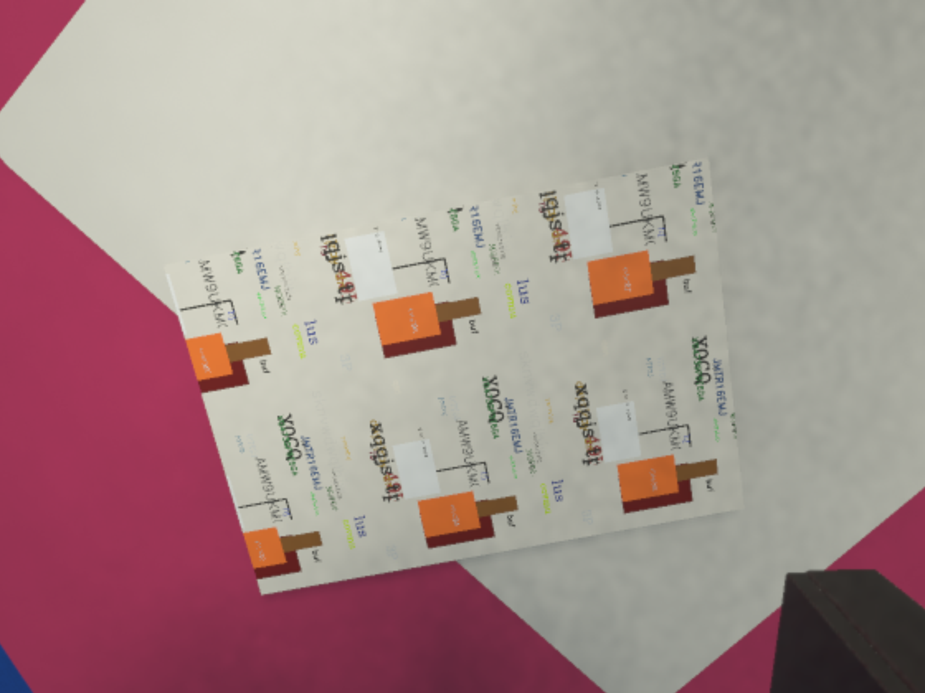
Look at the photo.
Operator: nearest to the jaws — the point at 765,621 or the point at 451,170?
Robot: the point at 451,170
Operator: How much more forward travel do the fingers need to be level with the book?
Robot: 0.219m
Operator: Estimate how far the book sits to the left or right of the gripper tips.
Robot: 0.016m to the right
